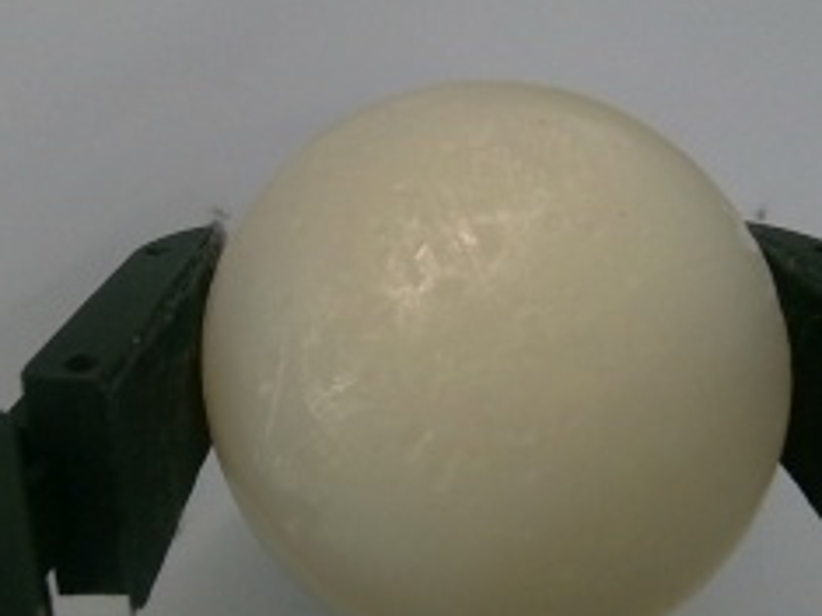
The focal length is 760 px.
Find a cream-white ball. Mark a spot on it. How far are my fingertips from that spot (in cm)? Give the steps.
Where the fingertips would meet: pixel (463, 281), depth ~ 11.4 cm
Cream-white ball: pixel (498, 355), depth ~ 7.0 cm
Ahead = object depth - fingertip depth = 7.0 - 11.4 = -4.4 cm
Right of the fingertips ~ 0.0 cm
Down from the fingertips ~ 0.4 cm
Total distance = sqrt(ahead**2 + right**2 + down**2) = sqrt((-4.4)**2 + 0.0**2 + 0.4**2) = 4.4 cm
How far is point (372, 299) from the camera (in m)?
0.074
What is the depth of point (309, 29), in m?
0.204
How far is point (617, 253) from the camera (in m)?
0.074
